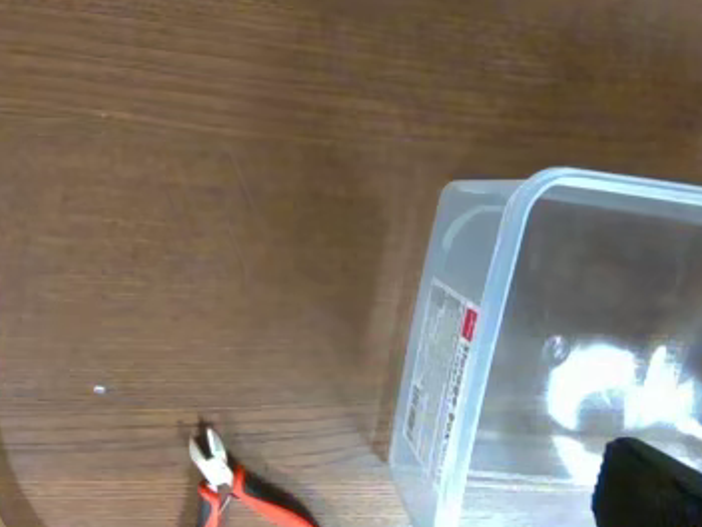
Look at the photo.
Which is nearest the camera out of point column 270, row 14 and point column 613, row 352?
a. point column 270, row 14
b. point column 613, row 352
a.
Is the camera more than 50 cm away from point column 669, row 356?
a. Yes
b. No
b.
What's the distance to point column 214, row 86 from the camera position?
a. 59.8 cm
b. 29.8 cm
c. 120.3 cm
b.
